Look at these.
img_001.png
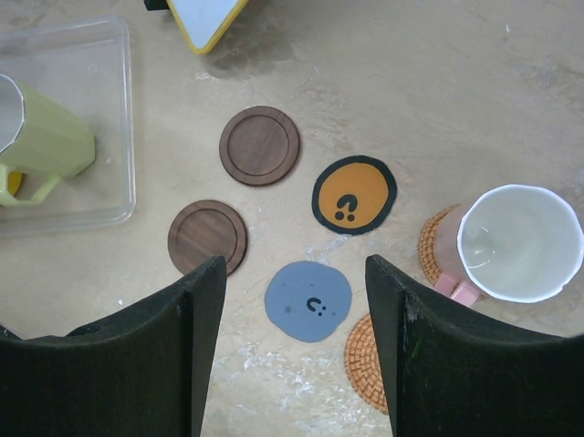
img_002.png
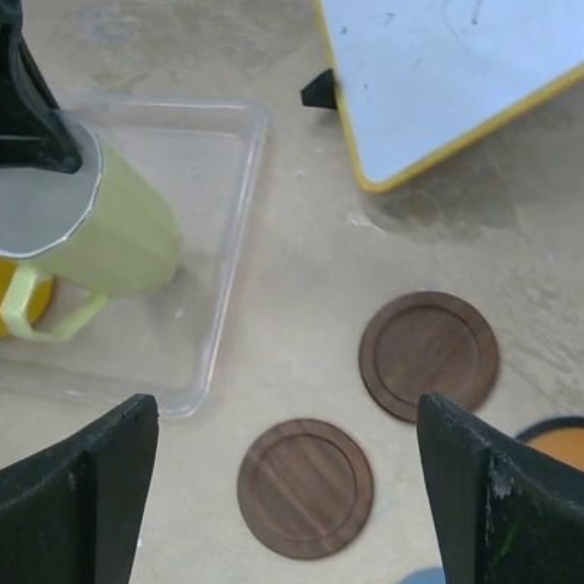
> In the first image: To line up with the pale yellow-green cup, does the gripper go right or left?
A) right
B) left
B
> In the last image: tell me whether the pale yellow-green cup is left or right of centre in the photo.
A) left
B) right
A
